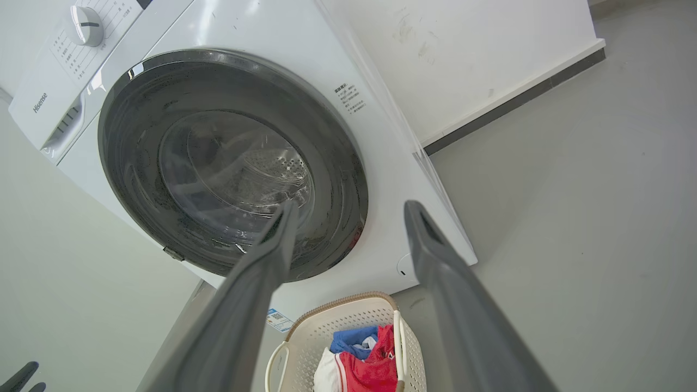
camera-to-point at [594, 304] distance (cm):
45.3
range to the point at [546, 102] (cm):
90.1
the point at [515, 277] camera range (cm):
56.8
Euclidean distance the point at [60, 220] to the point at [102, 374] (cm):
63.1
